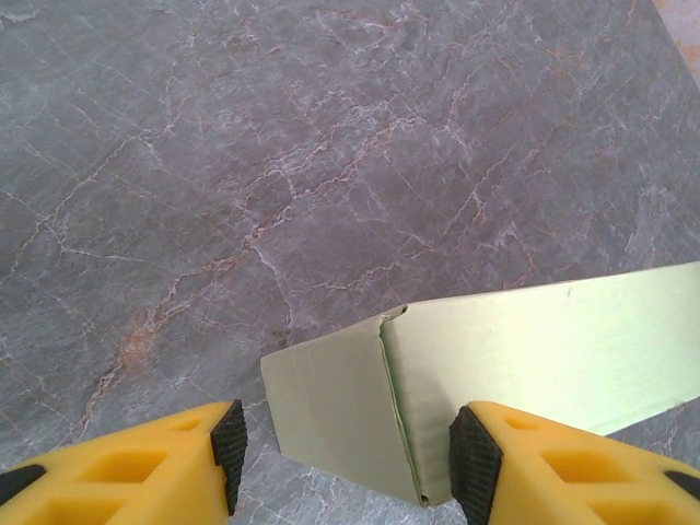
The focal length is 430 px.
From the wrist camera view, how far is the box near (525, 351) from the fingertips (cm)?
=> Roughly 4.9 cm.
